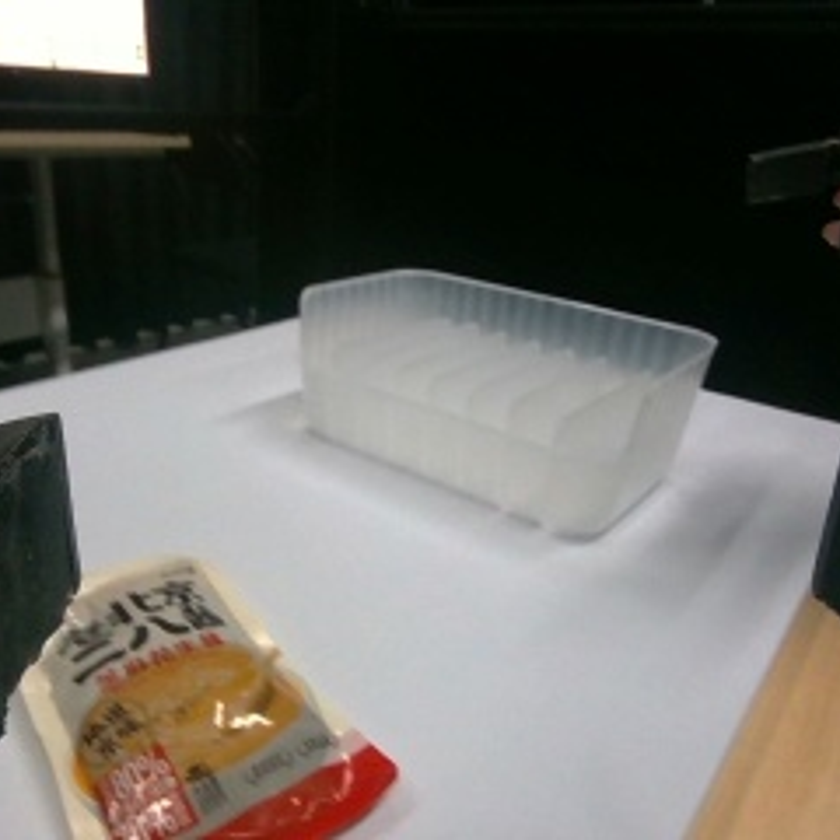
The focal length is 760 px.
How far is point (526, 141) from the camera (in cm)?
113.3
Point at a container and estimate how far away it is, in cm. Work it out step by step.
Pixel: (516, 393)
Opposite edges: (302, 359), (678, 443)
Span in the image = √((678 - 302)² + (443 - 359)²) = 385 px
Real span ≈ 23.6 cm
Distance = focal length × real span / span in the image = 760 × 23.6 / 385 = 46.6 cm
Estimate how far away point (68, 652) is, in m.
0.278
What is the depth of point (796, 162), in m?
0.371
